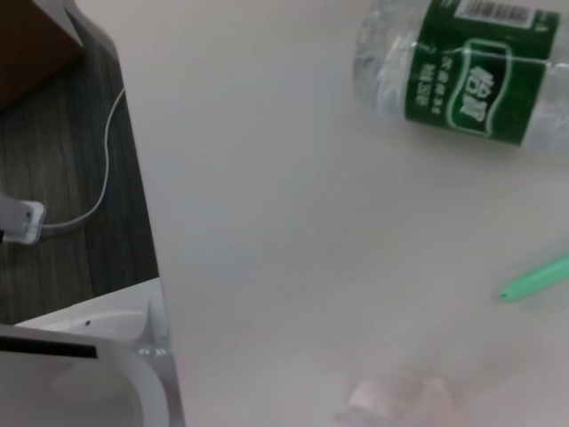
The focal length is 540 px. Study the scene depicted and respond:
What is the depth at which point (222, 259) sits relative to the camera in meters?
0.288

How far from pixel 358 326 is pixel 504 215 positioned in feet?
0.287

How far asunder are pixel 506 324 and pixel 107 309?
0.764 meters

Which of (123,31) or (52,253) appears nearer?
(123,31)

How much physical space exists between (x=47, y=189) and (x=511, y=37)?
1324 millimetres

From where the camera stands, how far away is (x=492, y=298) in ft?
0.820

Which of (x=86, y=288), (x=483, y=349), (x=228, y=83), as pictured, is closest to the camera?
(x=483, y=349)

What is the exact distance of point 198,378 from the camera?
273mm

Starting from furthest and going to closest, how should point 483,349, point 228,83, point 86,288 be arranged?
point 86,288 → point 228,83 → point 483,349

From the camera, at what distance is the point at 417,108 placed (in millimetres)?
249

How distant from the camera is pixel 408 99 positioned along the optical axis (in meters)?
0.247

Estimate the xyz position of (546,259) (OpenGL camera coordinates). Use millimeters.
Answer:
(117, -20, -249)

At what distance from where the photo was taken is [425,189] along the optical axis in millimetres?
272

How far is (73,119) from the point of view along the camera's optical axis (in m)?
1.389

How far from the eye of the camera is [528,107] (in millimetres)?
226

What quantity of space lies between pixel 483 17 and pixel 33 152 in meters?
1.385

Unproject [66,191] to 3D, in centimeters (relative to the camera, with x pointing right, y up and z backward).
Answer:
(-55.1, 5.7, -133.3)

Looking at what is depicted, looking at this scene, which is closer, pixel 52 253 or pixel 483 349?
pixel 483 349

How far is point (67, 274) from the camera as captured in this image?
1.268 metres

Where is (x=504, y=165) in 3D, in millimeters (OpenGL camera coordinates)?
(105, 24, -266)

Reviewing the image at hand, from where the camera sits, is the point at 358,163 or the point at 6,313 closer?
the point at 358,163

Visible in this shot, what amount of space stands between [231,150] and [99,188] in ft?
3.583

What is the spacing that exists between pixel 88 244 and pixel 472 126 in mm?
1178
